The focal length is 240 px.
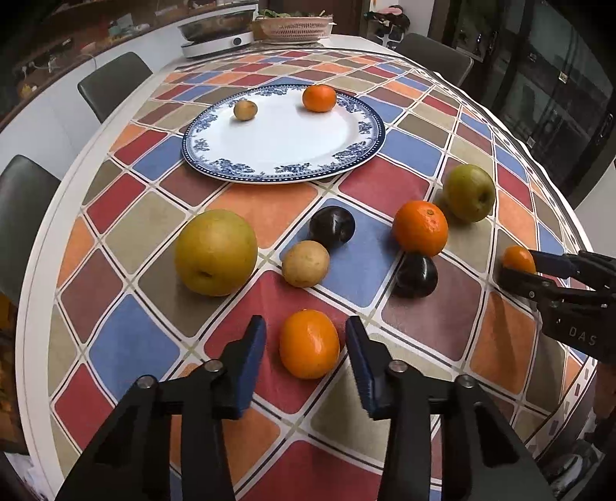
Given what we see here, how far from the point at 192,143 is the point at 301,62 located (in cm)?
38.4

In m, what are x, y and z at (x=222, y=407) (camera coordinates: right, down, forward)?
(-0.026, 0.045, 0.060)

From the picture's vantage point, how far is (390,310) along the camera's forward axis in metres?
0.140

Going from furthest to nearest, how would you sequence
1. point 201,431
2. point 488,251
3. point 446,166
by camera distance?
point 446,166, point 488,251, point 201,431

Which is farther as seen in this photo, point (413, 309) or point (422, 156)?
point (422, 156)

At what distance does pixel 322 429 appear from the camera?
0.350 feet

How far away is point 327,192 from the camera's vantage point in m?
0.185

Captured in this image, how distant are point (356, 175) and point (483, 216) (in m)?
0.117

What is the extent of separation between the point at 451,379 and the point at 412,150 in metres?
0.225

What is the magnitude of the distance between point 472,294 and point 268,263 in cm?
15.1

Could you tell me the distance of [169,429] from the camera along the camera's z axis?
5.8cm

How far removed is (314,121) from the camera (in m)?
0.235

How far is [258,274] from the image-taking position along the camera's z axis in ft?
0.493

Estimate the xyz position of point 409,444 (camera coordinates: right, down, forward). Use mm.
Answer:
(27, 46, 43)

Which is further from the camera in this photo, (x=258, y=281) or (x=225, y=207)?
(x=225, y=207)

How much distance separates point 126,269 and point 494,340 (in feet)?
0.941

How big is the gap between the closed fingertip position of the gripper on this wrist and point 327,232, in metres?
0.055

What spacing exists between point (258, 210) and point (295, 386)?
0.126 meters

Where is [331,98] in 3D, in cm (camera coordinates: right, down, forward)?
(3.1, -19.3, 23.0)

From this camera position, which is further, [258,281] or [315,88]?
[315,88]

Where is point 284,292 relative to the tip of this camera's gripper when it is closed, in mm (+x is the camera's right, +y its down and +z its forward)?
(-12, -16, 14)

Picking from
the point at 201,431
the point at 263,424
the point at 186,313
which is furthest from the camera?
the point at 186,313

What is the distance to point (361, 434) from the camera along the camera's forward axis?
0.343 feet

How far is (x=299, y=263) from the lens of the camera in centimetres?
13.0

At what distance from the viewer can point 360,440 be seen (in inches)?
4.04

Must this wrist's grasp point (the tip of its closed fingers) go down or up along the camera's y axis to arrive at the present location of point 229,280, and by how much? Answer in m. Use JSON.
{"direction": "up", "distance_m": 0.025}

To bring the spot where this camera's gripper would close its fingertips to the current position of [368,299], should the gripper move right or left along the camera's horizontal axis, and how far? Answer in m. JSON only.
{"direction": "right", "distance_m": 0.039}
